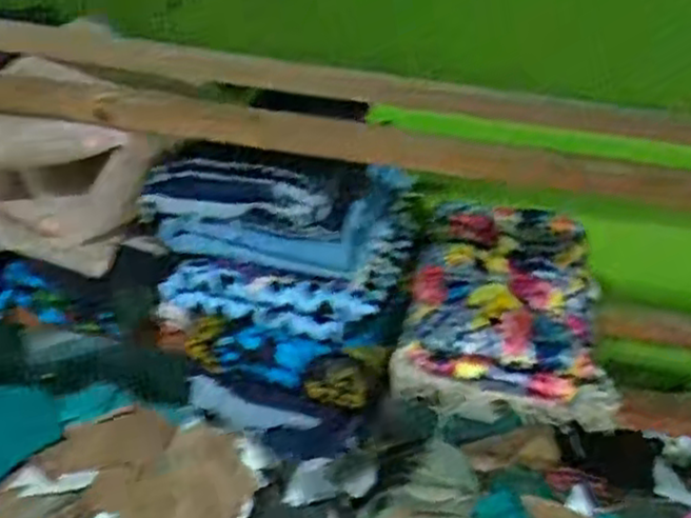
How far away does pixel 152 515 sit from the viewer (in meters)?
0.893

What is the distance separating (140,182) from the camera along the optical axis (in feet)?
2.312

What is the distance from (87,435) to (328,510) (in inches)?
13.22

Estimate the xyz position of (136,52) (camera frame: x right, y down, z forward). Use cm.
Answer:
(-25.6, -25.3, 94.1)

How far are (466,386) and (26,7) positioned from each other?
65.9cm

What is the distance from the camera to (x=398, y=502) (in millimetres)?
892

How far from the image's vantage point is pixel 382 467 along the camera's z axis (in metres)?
0.903

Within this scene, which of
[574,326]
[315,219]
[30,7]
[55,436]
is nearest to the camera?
[315,219]

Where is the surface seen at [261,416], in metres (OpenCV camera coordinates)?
(-0.077, 0.145, 0.705)

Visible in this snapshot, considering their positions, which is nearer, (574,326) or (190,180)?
(190,180)

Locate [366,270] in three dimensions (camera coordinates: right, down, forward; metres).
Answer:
(0.019, 0.010, 0.698)

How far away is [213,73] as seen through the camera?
0.945 metres

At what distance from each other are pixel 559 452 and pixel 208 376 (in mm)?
535

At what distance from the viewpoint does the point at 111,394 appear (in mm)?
1046

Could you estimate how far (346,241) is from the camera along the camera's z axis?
27.24 inches

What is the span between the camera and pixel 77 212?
719 millimetres

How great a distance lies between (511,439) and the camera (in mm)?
1032

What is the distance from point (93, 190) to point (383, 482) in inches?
18.43

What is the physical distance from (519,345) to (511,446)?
366mm

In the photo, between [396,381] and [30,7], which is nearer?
[396,381]

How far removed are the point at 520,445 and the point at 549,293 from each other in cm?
30.0

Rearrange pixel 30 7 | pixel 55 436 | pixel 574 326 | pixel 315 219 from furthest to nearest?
pixel 55 436 → pixel 30 7 → pixel 574 326 → pixel 315 219

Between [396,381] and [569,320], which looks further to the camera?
[569,320]
